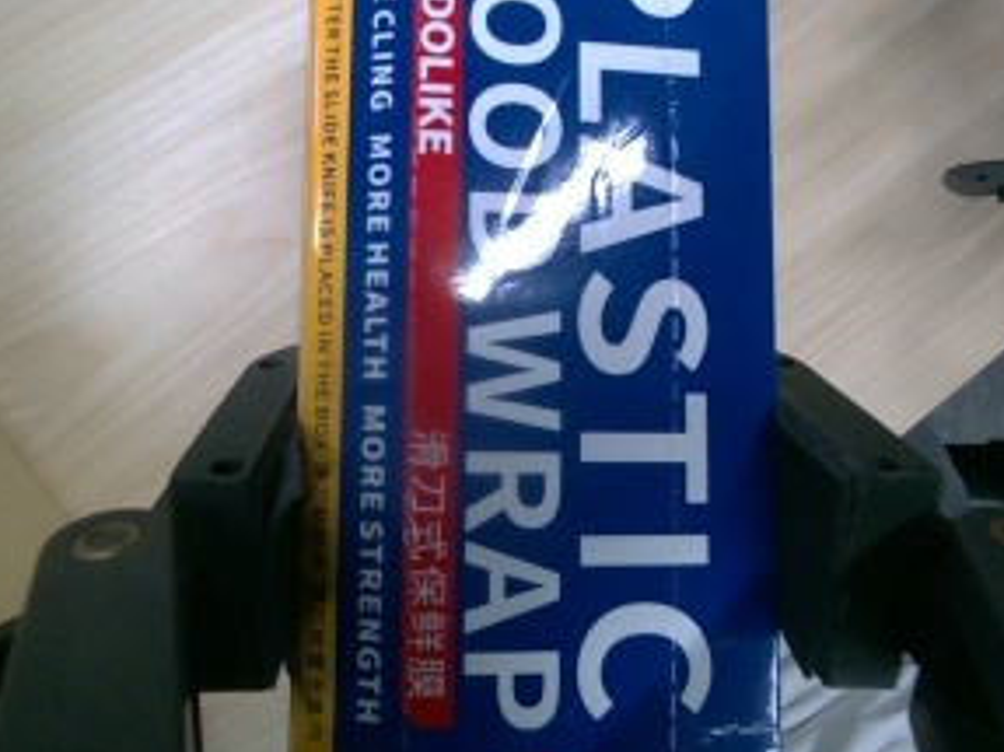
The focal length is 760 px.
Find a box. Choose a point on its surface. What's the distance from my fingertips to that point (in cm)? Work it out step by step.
Where the fingertips would meet: pixel (509, 400), depth: about 11.4 cm
Box: pixel (540, 341), depth: about 8.5 cm
Forward = object depth - fingertip depth = 8.5 - 11.4 = -2.9 cm
Right of the fingertips: about 0.1 cm
Down from the fingertips: about -0.8 cm
Straight-line distance = sqrt(forward^2 + right^2 + down^2) = sqrt((-2.9)^2 + 0.1^2 + (-0.8)^2) = 3.0 cm
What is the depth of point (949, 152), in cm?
36.2
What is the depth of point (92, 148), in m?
0.277
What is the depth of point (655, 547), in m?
0.084
